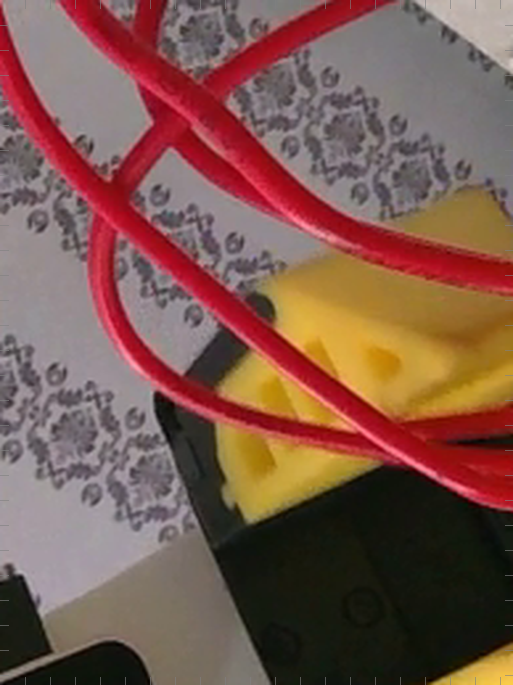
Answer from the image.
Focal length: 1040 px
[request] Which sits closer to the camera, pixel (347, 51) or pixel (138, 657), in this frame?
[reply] pixel (138, 657)
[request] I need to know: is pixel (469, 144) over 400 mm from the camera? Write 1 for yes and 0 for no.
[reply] 1
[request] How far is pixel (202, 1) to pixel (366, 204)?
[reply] around 178 mm
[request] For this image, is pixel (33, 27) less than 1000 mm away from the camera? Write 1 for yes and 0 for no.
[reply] 1
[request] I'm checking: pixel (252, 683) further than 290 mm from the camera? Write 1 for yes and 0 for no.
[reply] 0
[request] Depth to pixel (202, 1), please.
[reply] around 680 mm
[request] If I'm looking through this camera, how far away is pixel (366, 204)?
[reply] around 727 mm
